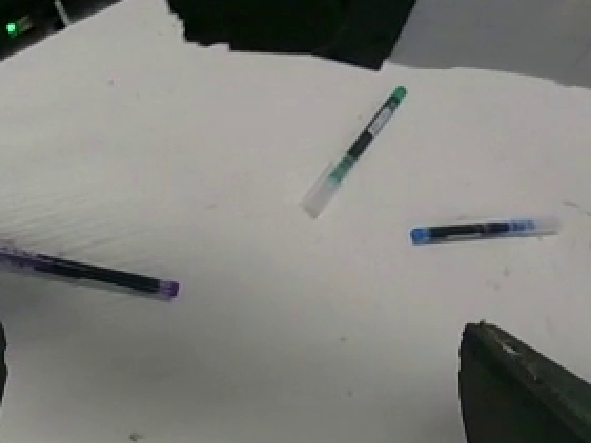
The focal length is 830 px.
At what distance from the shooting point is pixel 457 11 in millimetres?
256

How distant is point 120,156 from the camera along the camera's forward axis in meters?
0.51

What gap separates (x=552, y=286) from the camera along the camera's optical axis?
640mm

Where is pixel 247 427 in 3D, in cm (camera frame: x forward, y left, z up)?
(48.6, 2.9, -12.2)

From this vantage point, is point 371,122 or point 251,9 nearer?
point 251,9

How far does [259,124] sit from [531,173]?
241 mm

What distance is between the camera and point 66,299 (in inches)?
18.30

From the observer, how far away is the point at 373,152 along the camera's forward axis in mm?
608

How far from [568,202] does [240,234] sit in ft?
0.98

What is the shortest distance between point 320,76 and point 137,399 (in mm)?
277

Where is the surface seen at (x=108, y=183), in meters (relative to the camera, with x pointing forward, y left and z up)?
(0.503, 0.115, 0.023)

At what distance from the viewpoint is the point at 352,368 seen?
534 millimetres

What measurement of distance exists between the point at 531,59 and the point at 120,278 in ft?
0.94

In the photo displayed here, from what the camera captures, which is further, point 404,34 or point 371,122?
point 371,122

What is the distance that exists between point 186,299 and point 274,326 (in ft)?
0.20

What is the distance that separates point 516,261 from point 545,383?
0.54m

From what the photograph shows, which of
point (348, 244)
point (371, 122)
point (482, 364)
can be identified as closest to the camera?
point (482, 364)

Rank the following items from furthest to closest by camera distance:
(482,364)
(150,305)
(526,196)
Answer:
1. (526,196)
2. (150,305)
3. (482,364)

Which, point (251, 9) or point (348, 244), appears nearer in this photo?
point (251, 9)

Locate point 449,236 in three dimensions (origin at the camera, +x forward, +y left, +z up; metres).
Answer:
(0.607, -0.111, -0.011)

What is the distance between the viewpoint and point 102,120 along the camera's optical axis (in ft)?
1.70

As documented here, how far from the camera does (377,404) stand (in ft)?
1.75

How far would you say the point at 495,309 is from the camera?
1.989 feet
